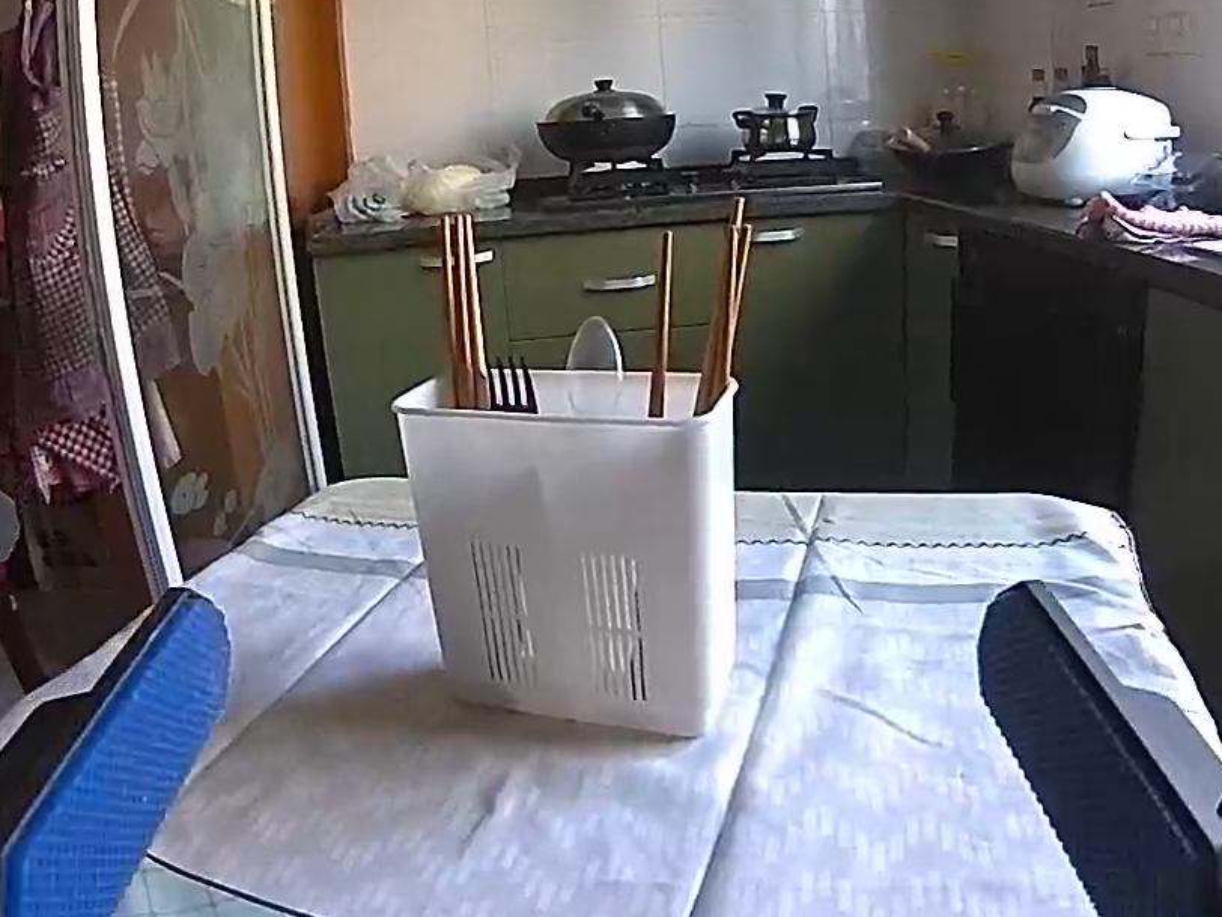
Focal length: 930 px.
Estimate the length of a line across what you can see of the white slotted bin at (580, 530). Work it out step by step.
Real size: about 16.3 cm
Edges: (562, 717), (566, 372)
Apparent size = sqrt((566 - 562)^2 + (717 - 372)^2) = 345 px
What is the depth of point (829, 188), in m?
1.95
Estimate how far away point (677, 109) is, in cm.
237.4
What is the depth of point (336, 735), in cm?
41.1
